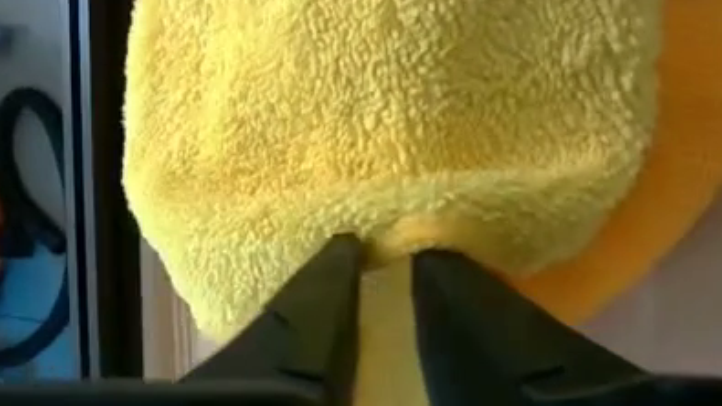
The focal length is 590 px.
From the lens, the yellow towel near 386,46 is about 11.1cm away.
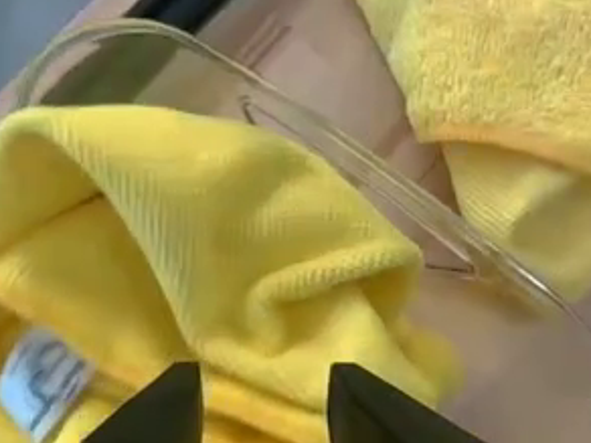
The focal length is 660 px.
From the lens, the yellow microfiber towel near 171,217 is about 15.7cm away.
